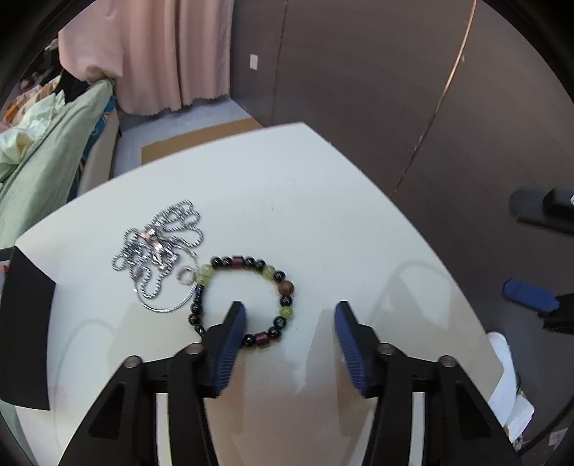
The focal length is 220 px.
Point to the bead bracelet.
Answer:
(247, 298)

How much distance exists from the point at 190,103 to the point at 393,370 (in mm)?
1642

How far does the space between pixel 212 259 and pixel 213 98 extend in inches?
60.91

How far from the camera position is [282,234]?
0.519 ft

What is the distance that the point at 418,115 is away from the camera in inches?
14.95

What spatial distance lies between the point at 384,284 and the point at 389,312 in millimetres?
20

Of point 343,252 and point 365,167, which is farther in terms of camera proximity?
point 365,167

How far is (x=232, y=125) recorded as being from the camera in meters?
1.076

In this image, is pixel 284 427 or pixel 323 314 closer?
pixel 284 427

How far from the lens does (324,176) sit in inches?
7.74

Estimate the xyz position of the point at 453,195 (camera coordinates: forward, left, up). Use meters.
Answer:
(0.394, -0.378, 0.124)

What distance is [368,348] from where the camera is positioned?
0.250 feet

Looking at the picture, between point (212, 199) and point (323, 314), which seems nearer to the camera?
point (323, 314)

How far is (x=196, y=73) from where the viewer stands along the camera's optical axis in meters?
0.971

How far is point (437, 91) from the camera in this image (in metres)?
0.304

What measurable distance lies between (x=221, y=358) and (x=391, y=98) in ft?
2.017

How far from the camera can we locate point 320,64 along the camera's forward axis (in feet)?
1.783

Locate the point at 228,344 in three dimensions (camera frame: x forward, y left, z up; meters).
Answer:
(0.085, 0.026, -0.040)
